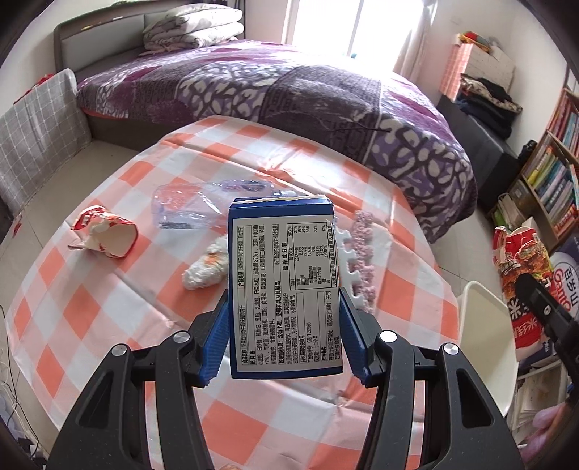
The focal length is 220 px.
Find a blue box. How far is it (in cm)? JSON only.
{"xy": [284, 289], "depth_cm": 10.7}
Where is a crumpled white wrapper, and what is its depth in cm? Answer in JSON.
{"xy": [206, 267], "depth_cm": 21.9}
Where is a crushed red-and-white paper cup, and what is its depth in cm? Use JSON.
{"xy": [105, 231], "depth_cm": 20.2}
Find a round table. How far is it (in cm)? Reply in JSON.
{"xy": [109, 325], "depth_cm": 18.3}
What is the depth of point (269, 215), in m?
0.117
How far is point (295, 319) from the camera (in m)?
0.103
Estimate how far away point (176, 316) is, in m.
0.208
